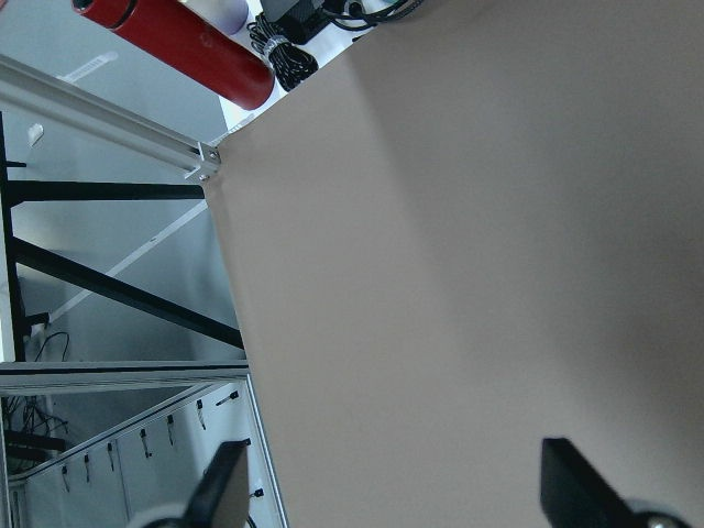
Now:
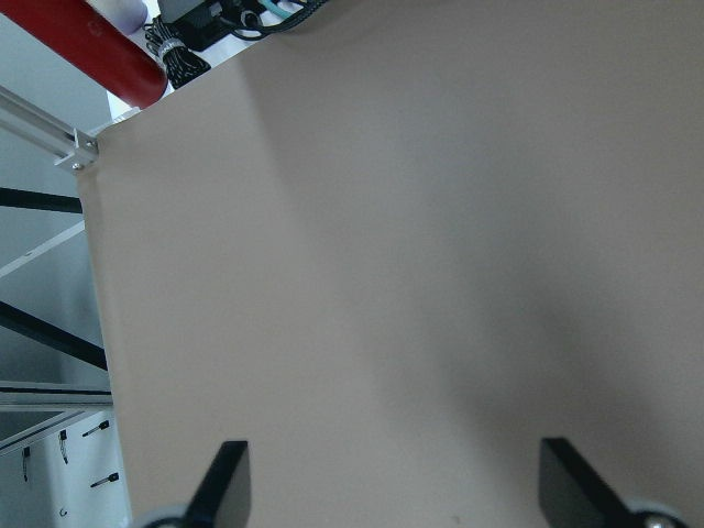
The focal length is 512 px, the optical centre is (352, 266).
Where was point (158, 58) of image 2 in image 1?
[264, 57]
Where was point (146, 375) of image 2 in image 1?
[286, 376]
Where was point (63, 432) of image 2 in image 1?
[199, 402]
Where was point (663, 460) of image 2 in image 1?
out of view
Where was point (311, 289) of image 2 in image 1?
[443, 291]
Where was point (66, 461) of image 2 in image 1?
[204, 427]
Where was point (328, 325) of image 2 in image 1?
[463, 328]
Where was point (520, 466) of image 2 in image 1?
[690, 481]
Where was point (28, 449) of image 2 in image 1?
[171, 416]
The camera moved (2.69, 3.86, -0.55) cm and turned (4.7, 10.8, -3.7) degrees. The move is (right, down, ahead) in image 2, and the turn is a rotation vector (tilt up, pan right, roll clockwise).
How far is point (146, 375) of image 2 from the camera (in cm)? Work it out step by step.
In image 1: (286, 376)
Lens distortion: small
With the camera's turn undone = (286, 376) rotated by (-4.7, -10.8, 3.7) degrees = (173, 419)
Parallax in y = 419 − 375 = 44 px
Pixels from centre = 419 − 266 = 153 px
Depth = (focal length × move down − pixels from centre × move ahead) / parallax = (512 × 3.86 − 153 × (-0.55)) / 44 = (1976.32 − (-84.15)) / 44 = 2060.47 / 44 = 46.8 cm
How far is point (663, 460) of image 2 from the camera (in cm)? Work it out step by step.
In image 1: out of view, so can't triangulate
Depth by eye ≈ 32.0 cm
